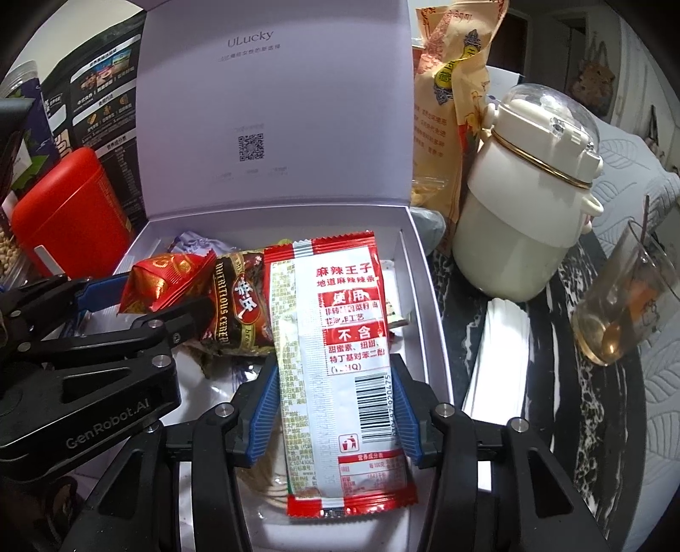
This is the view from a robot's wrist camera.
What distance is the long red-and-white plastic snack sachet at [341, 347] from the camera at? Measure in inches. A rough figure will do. The long red-and-white plastic snack sachet at [341, 347] lies at roughly 4 in from the camera.
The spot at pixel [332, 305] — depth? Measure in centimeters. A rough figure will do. From the viewpoint of this photo, the spot at pixel [332, 305] is 12 cm away.
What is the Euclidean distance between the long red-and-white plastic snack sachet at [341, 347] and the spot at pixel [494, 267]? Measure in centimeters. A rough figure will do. The direct distance between the long red-and-white plastic snack sachet at [341, 347] and the spot at pixel [494, 267] works out to 13 cm.
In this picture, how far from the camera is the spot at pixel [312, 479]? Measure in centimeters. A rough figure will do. The z-distance from the camera to the spot at pixel [312, 479] is 9 cm.
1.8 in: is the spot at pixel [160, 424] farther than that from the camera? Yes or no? Yes.
